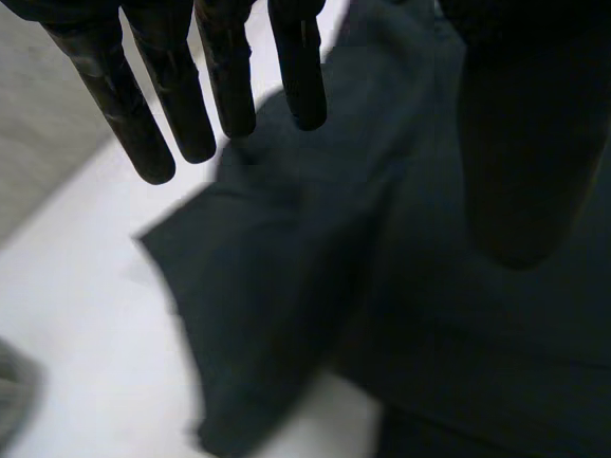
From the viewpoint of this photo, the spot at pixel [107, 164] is 0.63 m away.
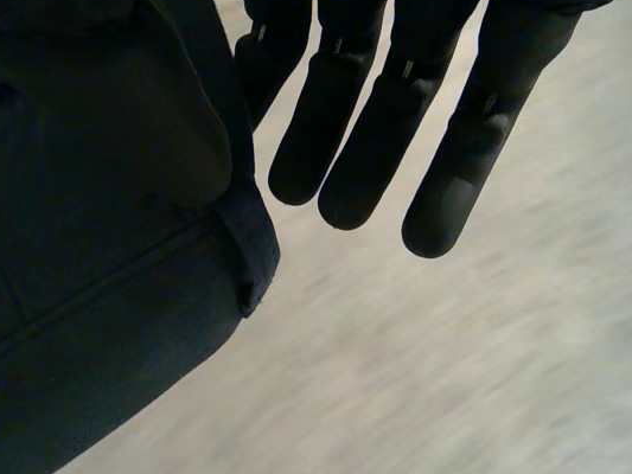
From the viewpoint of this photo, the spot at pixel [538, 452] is 0.66 m away.
